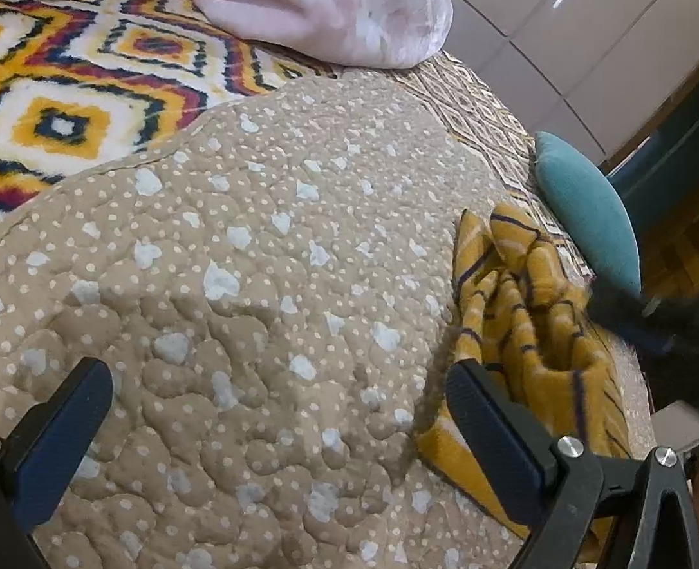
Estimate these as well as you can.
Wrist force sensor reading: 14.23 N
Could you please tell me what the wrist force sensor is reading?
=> 14.23 N
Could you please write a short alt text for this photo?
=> A robot gripper reaches over a quilted bedspread with crumpled fabric and cushions nearby.
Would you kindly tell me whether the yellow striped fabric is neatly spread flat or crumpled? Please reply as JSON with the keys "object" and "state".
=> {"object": "yellow striped fabric", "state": "crumpled"}
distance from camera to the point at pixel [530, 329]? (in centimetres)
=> 23.7
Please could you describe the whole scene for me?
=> The view looks across a beige quilted cover with pale hearts and dots, with dark gripper fingers at the lower edge. A bunched-up yellow cloth with dark stripes lies on the right, with a teal cushion beyond it. A colourful geometric-patterned textile and something pale pink are at the top, near a tiled or panelled surface.
